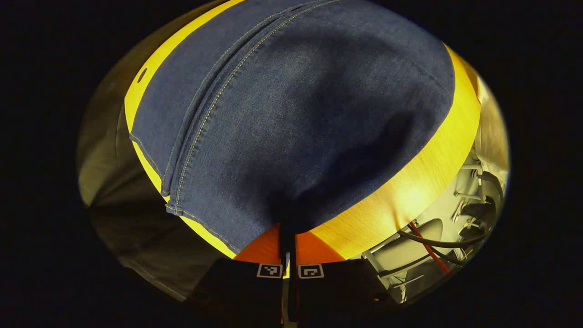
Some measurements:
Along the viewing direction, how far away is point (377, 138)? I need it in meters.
0.110 meters

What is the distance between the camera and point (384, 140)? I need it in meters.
0.108 meters

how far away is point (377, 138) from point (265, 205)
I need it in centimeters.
12.7 centimeters

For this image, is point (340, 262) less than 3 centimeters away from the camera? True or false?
False

